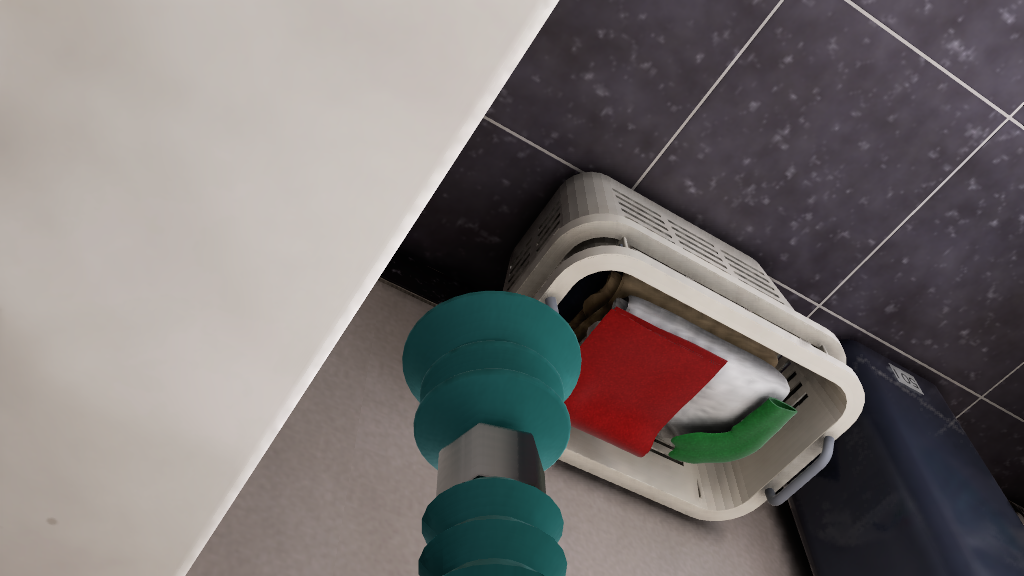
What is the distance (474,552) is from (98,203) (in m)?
0.484

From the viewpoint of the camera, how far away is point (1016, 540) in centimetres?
145.2

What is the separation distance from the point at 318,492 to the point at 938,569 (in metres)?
0.906

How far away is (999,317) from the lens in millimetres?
1723

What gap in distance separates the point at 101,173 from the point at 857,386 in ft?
3.748

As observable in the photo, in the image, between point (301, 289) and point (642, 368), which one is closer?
point (301, 289)

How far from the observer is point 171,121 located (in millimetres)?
481

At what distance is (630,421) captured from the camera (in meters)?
1.355

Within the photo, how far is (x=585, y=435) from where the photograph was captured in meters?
1.444

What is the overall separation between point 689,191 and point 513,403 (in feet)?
4.866

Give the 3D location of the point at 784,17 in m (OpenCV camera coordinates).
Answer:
(0.421, -0.417, 1.374)

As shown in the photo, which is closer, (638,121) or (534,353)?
(534,353)

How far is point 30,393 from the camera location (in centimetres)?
59.1

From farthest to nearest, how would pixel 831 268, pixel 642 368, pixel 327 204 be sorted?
pixel 831 268, pixel 642 368, pixel 327 204

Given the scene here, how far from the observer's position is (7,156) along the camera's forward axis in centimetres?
49.1

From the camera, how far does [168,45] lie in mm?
457

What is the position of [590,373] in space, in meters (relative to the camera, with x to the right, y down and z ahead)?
(0.115, 0.125, 1.304)

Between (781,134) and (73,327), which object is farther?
(781,134)

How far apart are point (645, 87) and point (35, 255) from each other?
1078 millimetres

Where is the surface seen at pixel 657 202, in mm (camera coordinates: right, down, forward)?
(255, -150, 1559)

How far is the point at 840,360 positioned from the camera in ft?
4.648

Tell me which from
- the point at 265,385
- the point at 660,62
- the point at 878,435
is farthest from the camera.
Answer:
the point at 878,435

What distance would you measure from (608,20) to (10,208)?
1.032 metres
